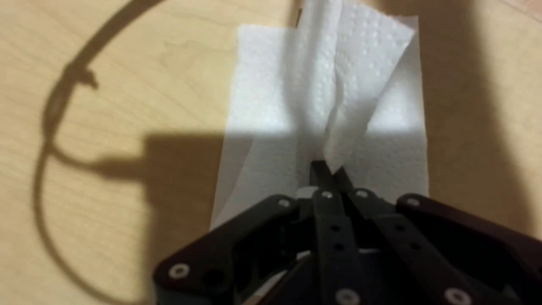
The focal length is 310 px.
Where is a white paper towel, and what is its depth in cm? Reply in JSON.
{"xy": [313, 89], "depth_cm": 16.7}
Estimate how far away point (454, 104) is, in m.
0.17
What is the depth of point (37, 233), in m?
0.19
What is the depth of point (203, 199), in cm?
18.1
